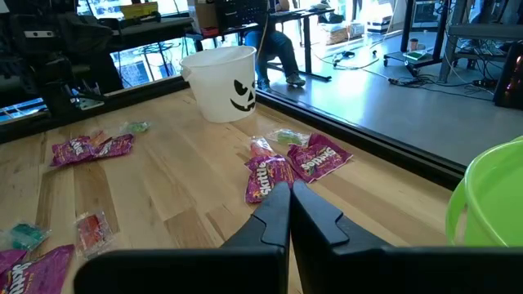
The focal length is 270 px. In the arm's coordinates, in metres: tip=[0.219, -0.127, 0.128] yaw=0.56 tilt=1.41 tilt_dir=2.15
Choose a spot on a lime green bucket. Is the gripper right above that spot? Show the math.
Lime green bucket: at (489, 190)
Where the gripper would land: below the picture
Gap right in the picture ≈ 0.126 m
Gap up in the picture ≈ 0.045 m
Picture right, in the arm's axes = (cos(yaw), sin(yaw)) = (cos(0.56), sin(0.56)) = (0.847, 0.531)
Picture up, in the arm's axes = (-sin(yaw), cos(yaw)) = (-0.531, 0.847)
Move = gap right × picture right + gap up × picture up = 0.126 × (0.847, 0.531) + 0.045 × (-0.531, 0.847) = (0.083, 0.105) m
New position = tip + move = (0.219, -0.127) + (0.083, 0.105) = (0.302, -0.022) m
Length of the move = √(0.083² + 0.105²) = 0.134 m
Lined up (within 0.02 m)? 0.134 ≥ 0.02, so no
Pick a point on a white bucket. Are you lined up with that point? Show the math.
White bucket: at (216, 69)
Where the gripper would land: below the picture
Gap right in the picture ≈ -0.096 m
Gap up in the picture ≈ 0.370 m
Picture right, in the arm's axes = (cos(yaw), sin(yaw)) = (cos(0.56), sin(0.56)) = (0.847, 0.531)
Picture up, in the arm's axes = (-sin(yaw), cos(yaw)) = (-0.531, 0.847)
Move = gap right × picture right + gap up × picture up = -0.096 × (0.847, 0.531) + 0.370 × (-0.531, 0.847) = (-0.278, 0.262) m
New position = tip + move = (0.219, -0.127) + (-0.278, 0.262) = (-0.059, 0.135) m
Length of the move = √((-0.278)² + 0.262²) = 0.382 m
Lined up (within 0.02 m)? 0.382 ≥ 0.02, so no
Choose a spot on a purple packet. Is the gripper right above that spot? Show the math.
Purple packet: at (316, 159)
Where the gripper would land: below the picture
Gap right in the picture ≈ 0.045 m
Gap up in the picture ≈ 0.221 m
Picture right, in the arm's axes = (cos(yaw), sin(yaw)) = (cos(0.56), sin(0.56)) = (0.847, 0.531)
Picture up, in the arm's axes = (-sin(yaw), cos(yaw)) = (-0.531, 0.847)
Move = gap right × picture right + gap up × picture up = 0.045 × (0.847, 0.531) + 0.221 × (-0.531, 0.847) = (-0.079, 0.211) m
New position = tip + move = (0.219, -0.127) + (-0.079, 0.211) = (0.140, 0.084) m
Length of the move = √((-0.079)² + 0.211²) = 0.225 m
Lined up (within 0.02 m)? 0.225 ≥ 0.02, so no
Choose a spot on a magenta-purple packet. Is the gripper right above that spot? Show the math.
Magenta-purple packet: at (35, 277)
Where the gripper would land: below the picture
Gap right in the picture ≈ -0.250 m
Gap up in the picture ≈ 0.073 m
Picture right, in the arm's axes = (cos(yaw), sin(yaw)) = (cos(0.56), sin(0.56)) = (0.847, 0.531)
Picture up, in the arm's axes = (-sin(yaw), cos(yaw)) = (-0.531, 0.847)
Move = gap right × picture right + gap up × picture up = -0.250 × (0.847, 0.531) + 0.073 × (-0.531, 0.847) = (-0.251, -0.071) m
New position = tip + move = (0.219, -0.127) + (-0.251, -0.071) = (-0.032, -0.198) m
Length of the move = √((-0.251)² + (-0.071)²) = 0.261 m
Lined up (within 0.02 m)? 0.261 ≥ 0.02, so no
